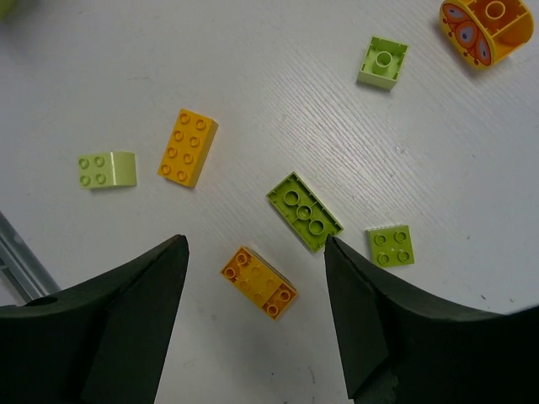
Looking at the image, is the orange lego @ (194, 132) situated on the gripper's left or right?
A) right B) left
B) left

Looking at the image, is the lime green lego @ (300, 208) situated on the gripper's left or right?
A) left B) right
B) right

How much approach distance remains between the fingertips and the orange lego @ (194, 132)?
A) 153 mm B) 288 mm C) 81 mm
A) 153 mm

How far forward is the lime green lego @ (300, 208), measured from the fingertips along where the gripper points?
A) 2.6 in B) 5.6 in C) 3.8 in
C) 3.8 in

